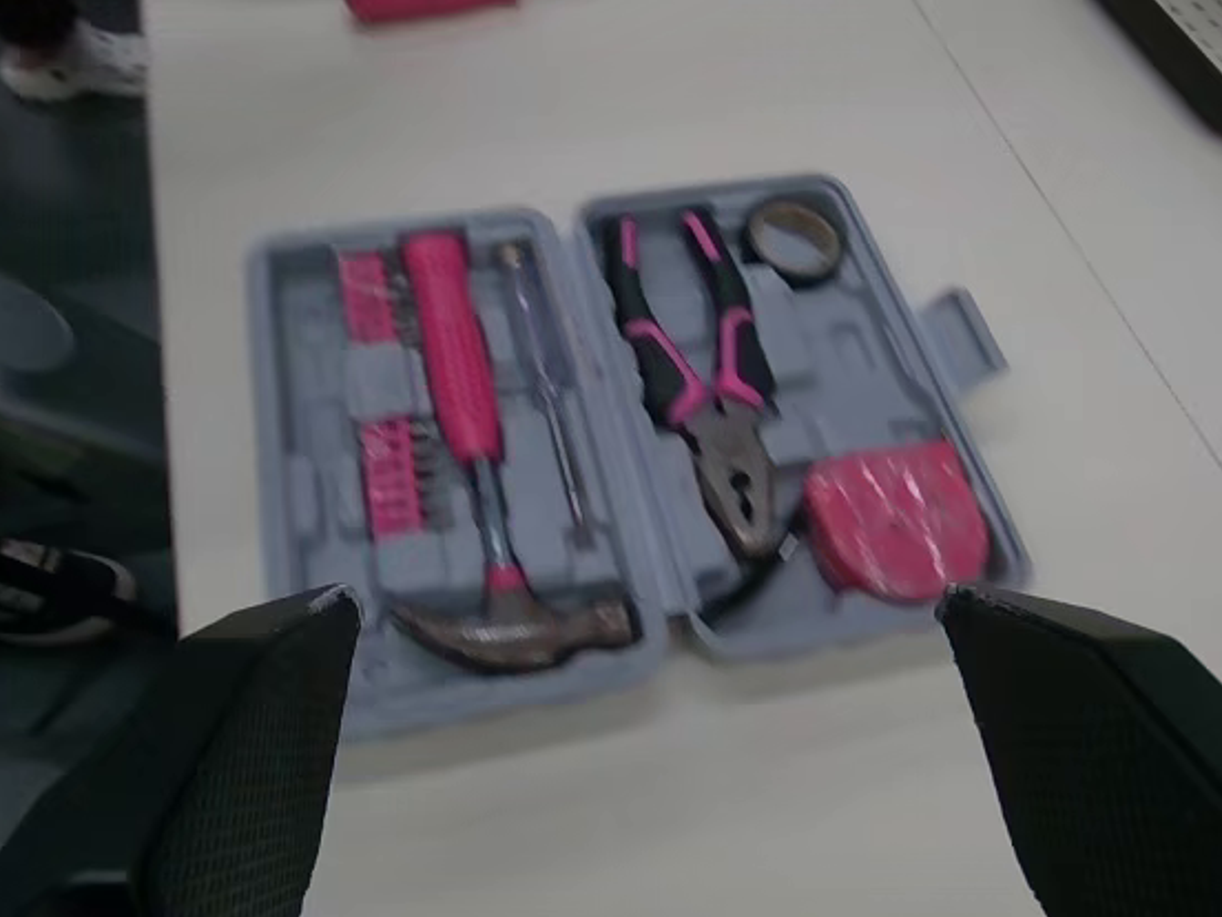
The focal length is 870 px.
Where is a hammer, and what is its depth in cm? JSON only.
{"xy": [514, 636], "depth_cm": 27.1}
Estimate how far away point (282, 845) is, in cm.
7.7
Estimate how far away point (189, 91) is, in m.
0.389
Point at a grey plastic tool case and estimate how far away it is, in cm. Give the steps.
Position in the image: (875, 373)
Endpoints: (261, 495), (957, 402)
Span in pixels = √((957 - 261)² + (495 - 402)²) = 702 px
Physical span ≈ 24.9 cm
Depth = focal length · physical span / span in pixels = 870 · 24.9 / 702 = 30.9 cm
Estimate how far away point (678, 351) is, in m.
0.335
